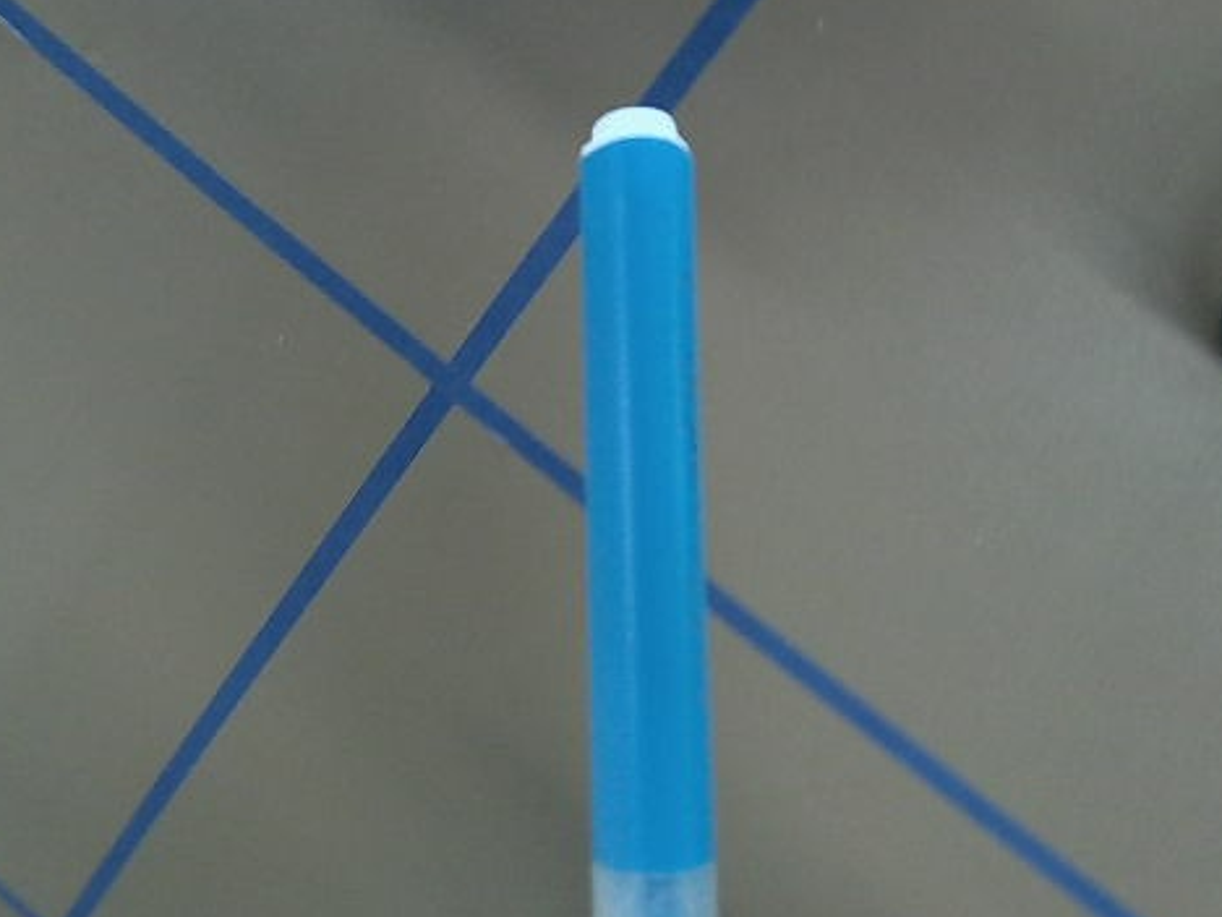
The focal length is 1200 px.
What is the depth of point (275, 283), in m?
0.437
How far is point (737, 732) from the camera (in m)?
0.421
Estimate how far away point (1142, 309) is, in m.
0.327
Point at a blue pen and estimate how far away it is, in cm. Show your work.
Location: (651, 779)
Edge pixels: (590, 570), (702, 567)
Apparent size = √((702 − 590)² + (570 − 567)²) = 112 px
Real size ≈ 1.3 cm
Depth = focal length × real size / apparent size = 1200 × 1.3 / 112 = 13.9 cm
